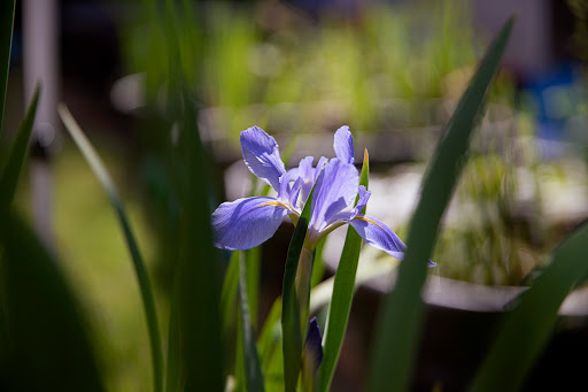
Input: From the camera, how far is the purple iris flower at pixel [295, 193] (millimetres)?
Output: 473 mm.
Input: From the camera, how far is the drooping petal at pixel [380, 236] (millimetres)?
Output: 464 mm.
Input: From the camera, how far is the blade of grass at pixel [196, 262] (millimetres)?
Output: 392 mm.
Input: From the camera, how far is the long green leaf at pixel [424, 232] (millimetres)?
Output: 436 mm.
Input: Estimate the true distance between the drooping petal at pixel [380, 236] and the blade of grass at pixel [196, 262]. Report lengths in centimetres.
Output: 11.1 cm.
